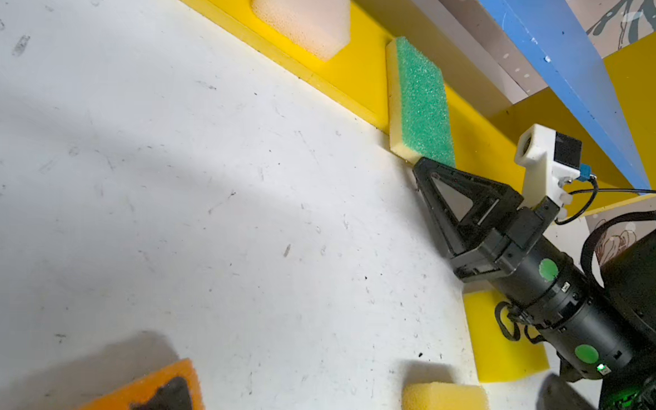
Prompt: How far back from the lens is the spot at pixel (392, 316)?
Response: Close to 281 millimetres.

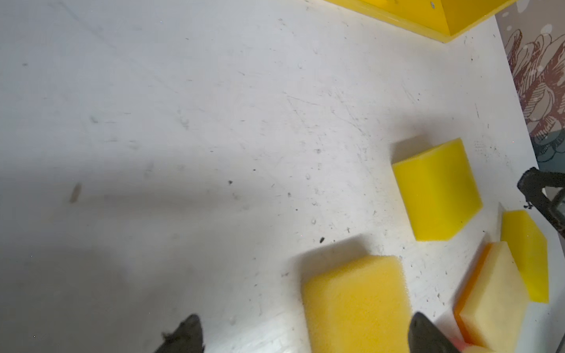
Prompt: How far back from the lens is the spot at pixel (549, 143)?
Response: Close to 501 millimetres.

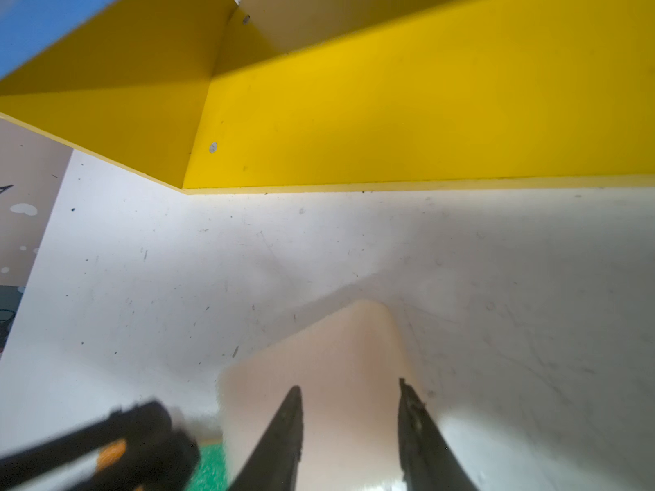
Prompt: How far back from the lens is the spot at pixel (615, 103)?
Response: Close to 110 millimetres.

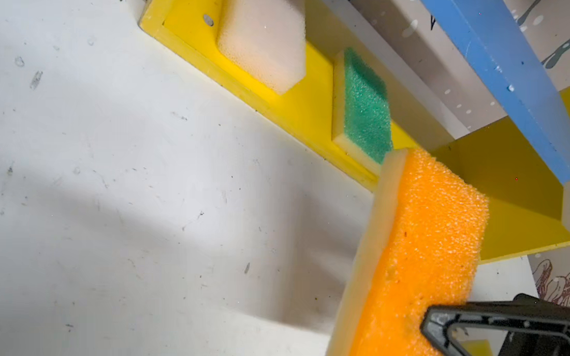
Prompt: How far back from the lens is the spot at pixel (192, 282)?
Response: Close to 196 millimetres.

